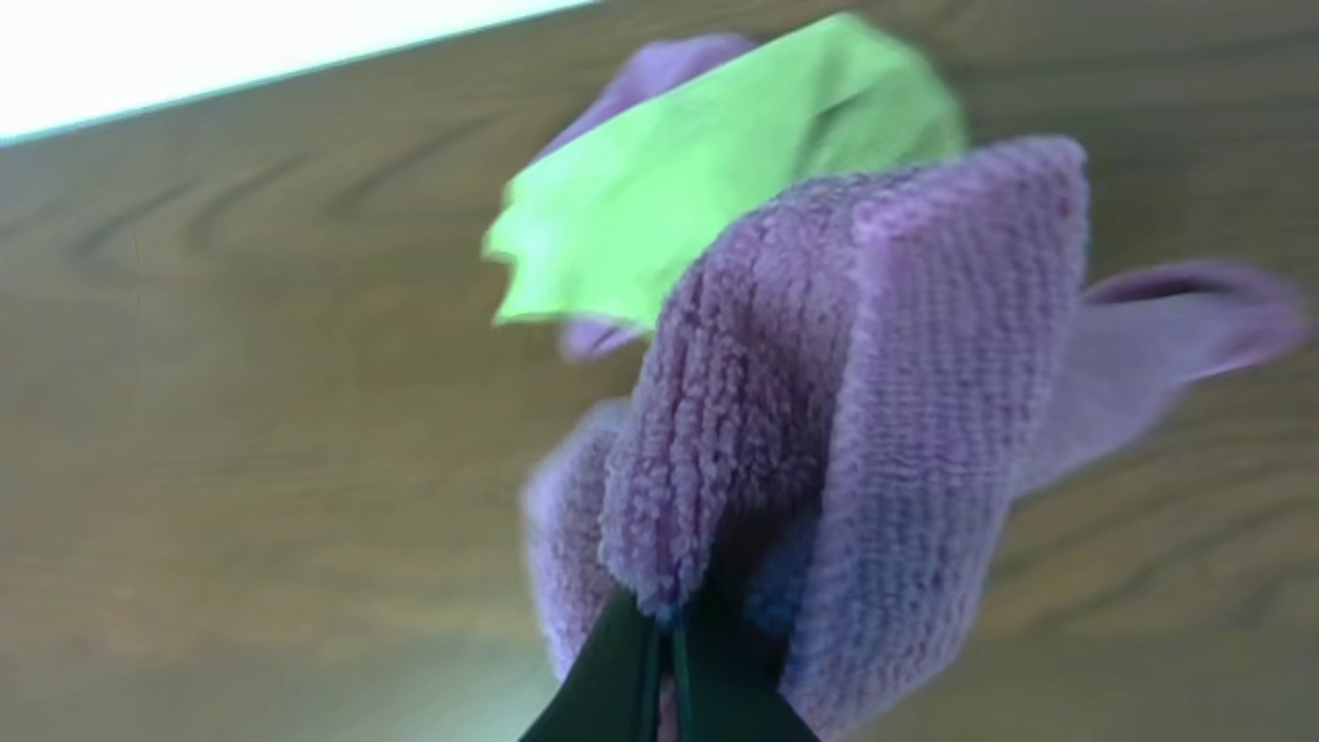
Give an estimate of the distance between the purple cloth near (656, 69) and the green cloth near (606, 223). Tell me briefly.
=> roughly 0.086 m
